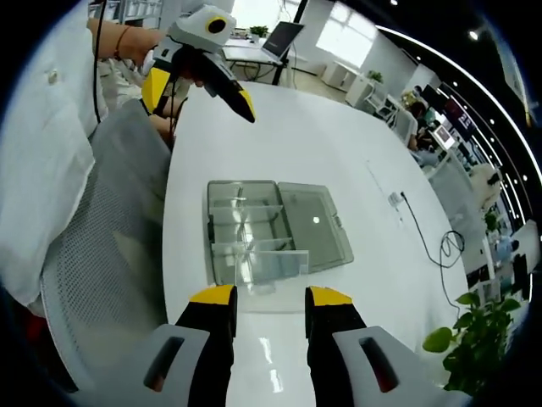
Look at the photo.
Question: Relative to the camera, is the spot at (383, 103) nearer than the spot at (273, 90)? True or false?
Answer: False.

Question: distance from camera to the spot at (378, 158)? (Unit: millimetres)
Answer: 608 millimetres.

Question: If I'm looking through this camera, how far away is the spot at (283, 194)? (Unit: millimetres)
Answer: 322 millimetres.

Question: Where along the depth axis is the spot at (281, 190), counting from the camera? (Unit: millimetres)
Answer: 324 millimetres.

Question: Which would the camera see as farther away: the spot at (212, 233) or the spot at (244, 85)?
Answer: The spot at (244, 85).

Question: how far away is the spot at (244, 85) from the spot at (212, 233)
(Unit: millimetres)
Answer: 682 millimetres.

